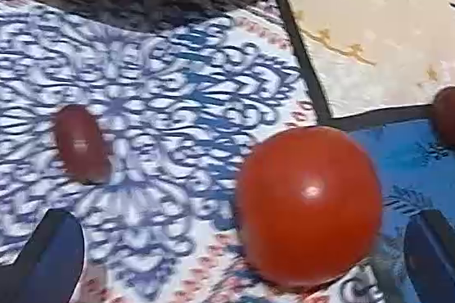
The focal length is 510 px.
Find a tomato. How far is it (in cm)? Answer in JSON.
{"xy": [309, 205], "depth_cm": 13.7}
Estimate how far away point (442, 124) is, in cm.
19.6
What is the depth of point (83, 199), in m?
0.17
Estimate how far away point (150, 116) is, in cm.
18.9
